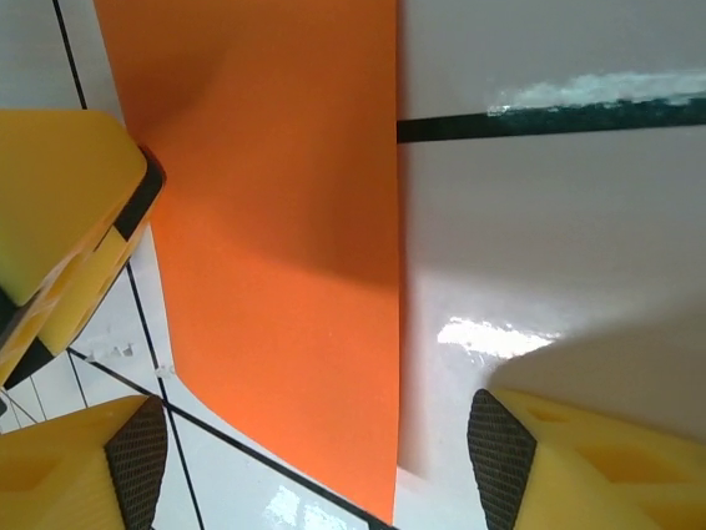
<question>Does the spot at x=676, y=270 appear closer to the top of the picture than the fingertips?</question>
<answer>Yes.</answer>
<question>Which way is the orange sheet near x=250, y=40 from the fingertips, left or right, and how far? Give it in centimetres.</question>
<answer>Left by 1.4 cm.</answer>
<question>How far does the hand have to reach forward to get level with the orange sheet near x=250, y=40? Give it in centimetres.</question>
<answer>Around 4.3 cm.</answer>
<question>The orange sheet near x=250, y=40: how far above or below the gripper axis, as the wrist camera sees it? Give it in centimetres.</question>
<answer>Up by 6.3 cm.</answer>
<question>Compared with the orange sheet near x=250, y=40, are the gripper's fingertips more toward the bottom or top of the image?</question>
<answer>Bottom.</answer>
